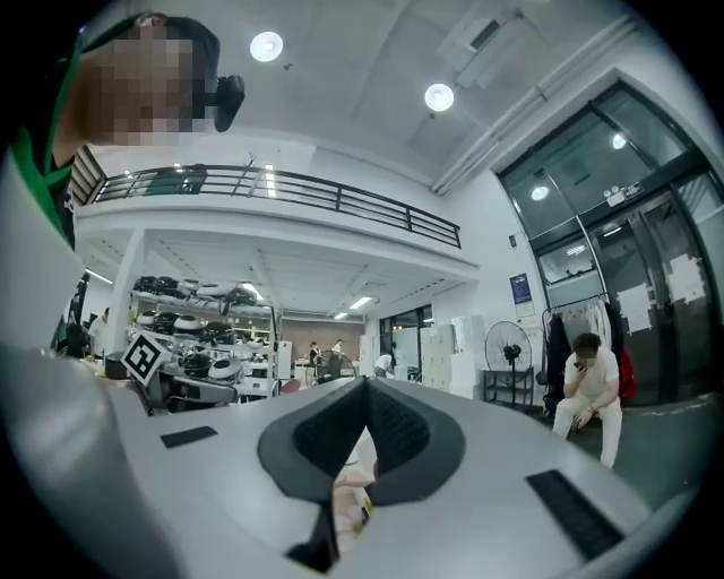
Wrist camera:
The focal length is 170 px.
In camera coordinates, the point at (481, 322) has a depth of 2880 mm.
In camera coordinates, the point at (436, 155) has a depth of 3882 mm.
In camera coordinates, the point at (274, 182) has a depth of 2214 mm.
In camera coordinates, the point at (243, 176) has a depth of 2076 mm.
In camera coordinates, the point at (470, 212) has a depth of 3387 mm.
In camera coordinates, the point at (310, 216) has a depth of 2001 mm.
